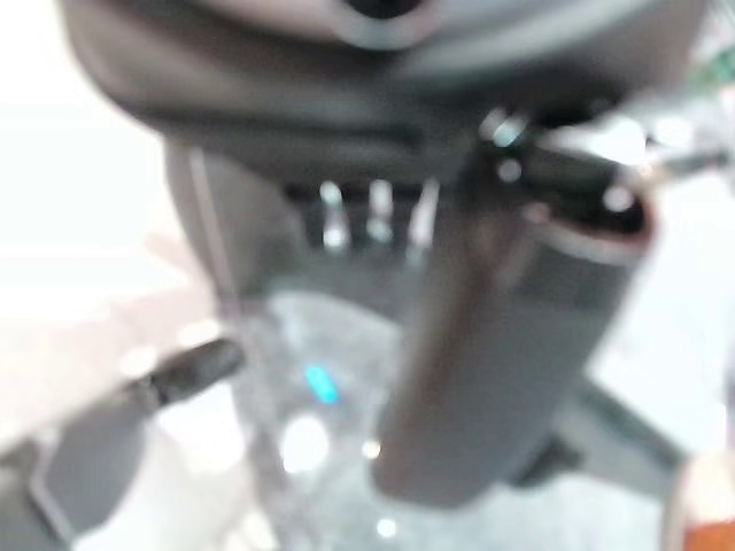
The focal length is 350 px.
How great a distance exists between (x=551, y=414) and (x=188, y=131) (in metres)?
0.085

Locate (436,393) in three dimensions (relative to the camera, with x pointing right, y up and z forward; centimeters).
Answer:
(1.2, -2.3, 7.7)

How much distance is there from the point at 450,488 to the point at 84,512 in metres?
0.170

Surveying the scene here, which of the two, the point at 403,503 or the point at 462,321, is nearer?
the point at 462,321

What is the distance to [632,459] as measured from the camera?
269 mm

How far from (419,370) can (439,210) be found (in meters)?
0.035

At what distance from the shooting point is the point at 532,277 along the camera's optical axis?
5.2cm

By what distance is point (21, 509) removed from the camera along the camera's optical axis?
0.130 m

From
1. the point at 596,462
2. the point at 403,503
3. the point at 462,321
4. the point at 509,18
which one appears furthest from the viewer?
the point at 596,462

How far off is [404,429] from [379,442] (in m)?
0.020

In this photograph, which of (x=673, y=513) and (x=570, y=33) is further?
(x=673, y=513)

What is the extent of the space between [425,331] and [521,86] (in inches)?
1.81

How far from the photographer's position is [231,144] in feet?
0.190

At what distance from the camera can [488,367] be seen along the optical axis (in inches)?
2.63

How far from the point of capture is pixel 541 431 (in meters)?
0.078

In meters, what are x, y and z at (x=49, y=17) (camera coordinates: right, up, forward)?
(-0.395, 0.321, 0.397)

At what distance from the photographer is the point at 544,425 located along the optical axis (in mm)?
76

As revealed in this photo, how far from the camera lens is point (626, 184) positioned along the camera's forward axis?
5.1 cm

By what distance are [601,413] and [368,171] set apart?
0.274m

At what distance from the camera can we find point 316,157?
63mm

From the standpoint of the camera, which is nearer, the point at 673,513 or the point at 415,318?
the point at 415,318

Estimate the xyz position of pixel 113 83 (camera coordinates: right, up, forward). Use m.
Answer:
(-0.038, 0.029, 0.049)

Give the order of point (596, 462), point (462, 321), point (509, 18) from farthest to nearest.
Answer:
point (596, 462) > point (462, 321) > point (509, 18)
